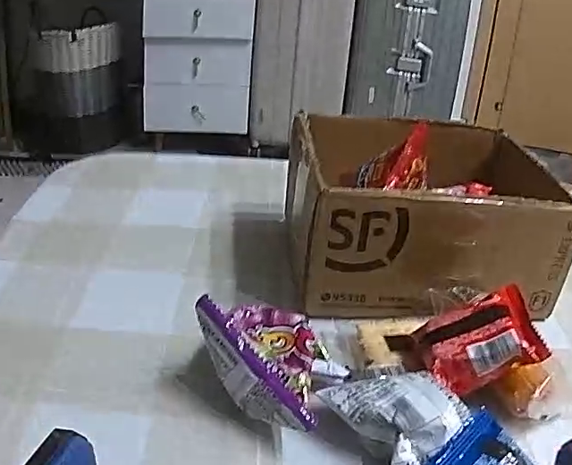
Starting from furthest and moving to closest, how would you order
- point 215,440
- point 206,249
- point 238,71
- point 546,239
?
point 238,71 > point 206,249 > point 546,239 > point 215,440

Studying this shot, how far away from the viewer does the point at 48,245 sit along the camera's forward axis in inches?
20.59

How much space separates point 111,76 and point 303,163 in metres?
1.899

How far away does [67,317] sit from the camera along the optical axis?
0.426 metres

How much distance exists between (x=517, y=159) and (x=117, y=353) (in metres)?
0.413

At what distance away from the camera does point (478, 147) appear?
56.1 cm

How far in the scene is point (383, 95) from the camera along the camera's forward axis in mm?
2008

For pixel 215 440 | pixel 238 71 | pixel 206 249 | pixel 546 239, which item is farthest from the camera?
pixel 238 71

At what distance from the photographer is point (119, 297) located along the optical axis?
0.453 metres

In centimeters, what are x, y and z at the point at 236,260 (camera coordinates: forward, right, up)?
(51.9, -4.7, -2.6)

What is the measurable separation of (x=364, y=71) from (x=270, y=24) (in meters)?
0.388

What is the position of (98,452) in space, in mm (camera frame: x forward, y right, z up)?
(307, -119, -134)

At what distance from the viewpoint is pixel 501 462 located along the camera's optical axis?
276 millimetres

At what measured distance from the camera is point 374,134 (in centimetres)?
55.7

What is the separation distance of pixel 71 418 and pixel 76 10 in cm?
220.0

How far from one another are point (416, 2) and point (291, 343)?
1.803 metres

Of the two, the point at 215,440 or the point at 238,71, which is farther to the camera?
the point at 238,71

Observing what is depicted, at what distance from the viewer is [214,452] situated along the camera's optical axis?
0.318 metres

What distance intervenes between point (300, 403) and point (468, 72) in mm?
2576

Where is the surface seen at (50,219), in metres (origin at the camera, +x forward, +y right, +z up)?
(0.574, -0.264, 0.018)

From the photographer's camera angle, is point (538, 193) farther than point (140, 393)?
Yes

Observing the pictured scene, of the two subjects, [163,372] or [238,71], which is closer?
[163,372]

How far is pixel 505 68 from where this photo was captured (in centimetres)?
252.9
